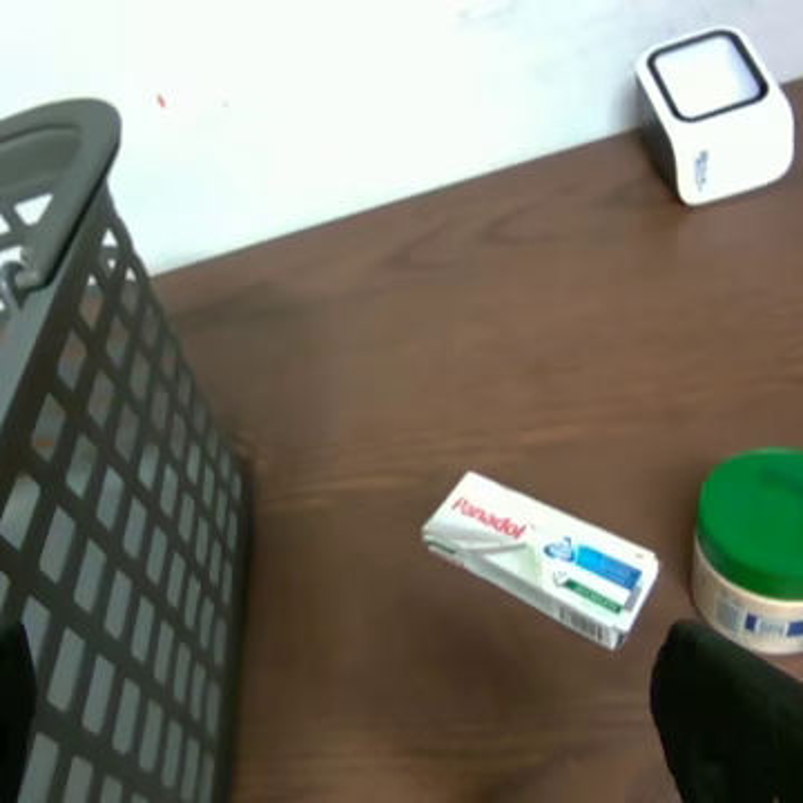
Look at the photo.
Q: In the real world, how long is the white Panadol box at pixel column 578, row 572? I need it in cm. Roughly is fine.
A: ~12 cm.
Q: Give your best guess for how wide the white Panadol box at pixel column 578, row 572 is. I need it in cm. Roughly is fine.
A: ~5 cm.
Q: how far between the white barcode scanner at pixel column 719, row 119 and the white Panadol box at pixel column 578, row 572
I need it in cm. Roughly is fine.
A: ~38 cm.
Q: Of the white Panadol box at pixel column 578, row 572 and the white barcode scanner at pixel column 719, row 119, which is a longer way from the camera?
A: The white barcode scanner.
